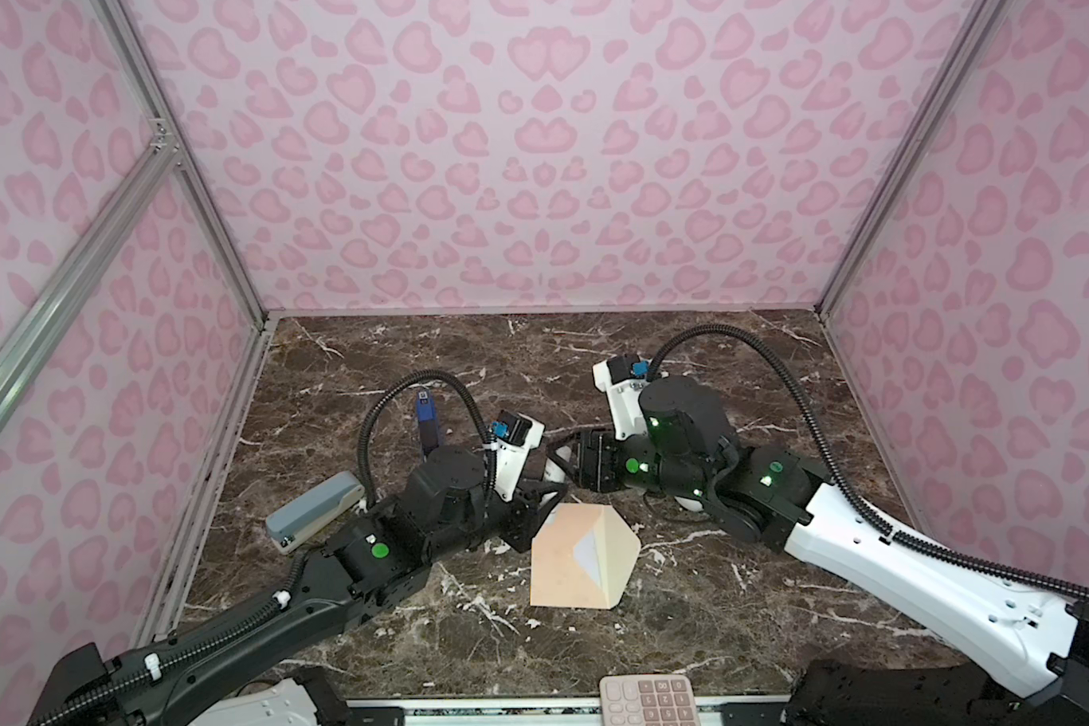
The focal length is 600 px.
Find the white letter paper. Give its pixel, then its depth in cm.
(584, 551), 91.1 cm
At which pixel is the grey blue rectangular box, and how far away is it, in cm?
(285, 528), 87.6 cm
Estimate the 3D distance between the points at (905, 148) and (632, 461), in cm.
77.6
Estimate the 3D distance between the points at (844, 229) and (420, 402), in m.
0.858
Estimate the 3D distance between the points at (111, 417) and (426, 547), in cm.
57.2
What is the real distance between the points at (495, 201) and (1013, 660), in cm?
91.2
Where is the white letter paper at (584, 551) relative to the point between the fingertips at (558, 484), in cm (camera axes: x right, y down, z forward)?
5.4, 13.9, 17.8
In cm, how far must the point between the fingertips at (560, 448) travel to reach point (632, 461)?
12.5
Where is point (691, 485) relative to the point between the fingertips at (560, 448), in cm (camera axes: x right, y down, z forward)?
11.2, 1.3, -15.7
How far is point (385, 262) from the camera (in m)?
1.174
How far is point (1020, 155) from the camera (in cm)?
80.6
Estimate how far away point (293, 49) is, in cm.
87.9
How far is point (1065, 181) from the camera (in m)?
0.740
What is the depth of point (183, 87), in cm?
90.8
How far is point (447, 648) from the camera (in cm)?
82.3
